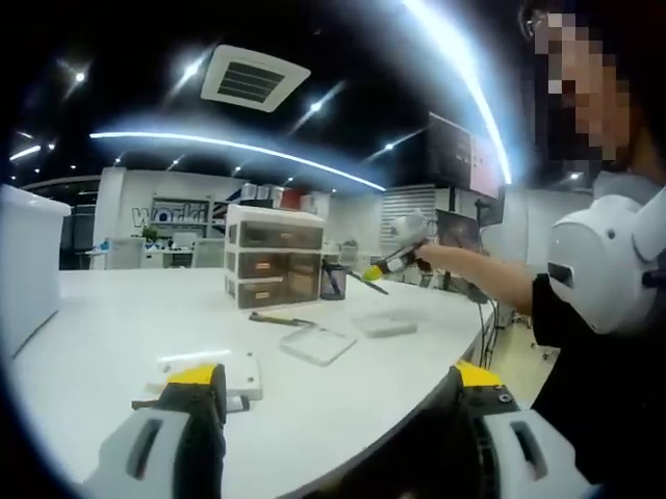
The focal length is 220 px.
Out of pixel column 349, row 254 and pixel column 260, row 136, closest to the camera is pixel column 260, row 136.
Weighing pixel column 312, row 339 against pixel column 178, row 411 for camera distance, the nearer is pixel column 178, row 411.
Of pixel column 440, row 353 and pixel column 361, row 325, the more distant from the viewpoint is pixel column 361, row 325.
